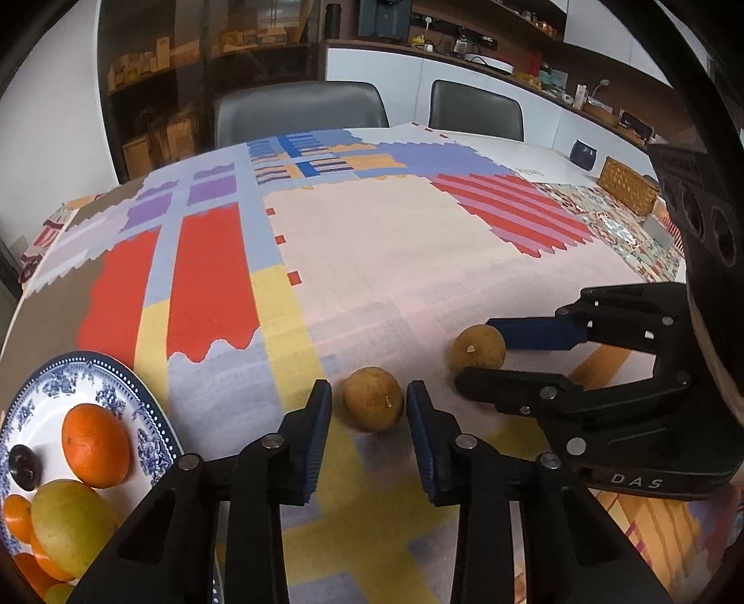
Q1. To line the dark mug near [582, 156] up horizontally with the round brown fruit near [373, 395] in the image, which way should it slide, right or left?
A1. Left

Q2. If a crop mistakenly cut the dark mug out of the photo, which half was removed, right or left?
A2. Right

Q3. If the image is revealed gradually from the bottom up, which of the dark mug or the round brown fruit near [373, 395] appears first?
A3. The round brown fruit

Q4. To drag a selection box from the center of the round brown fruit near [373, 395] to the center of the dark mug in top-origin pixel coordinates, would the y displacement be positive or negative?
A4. Negative

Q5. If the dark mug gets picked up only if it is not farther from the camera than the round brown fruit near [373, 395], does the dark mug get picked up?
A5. No

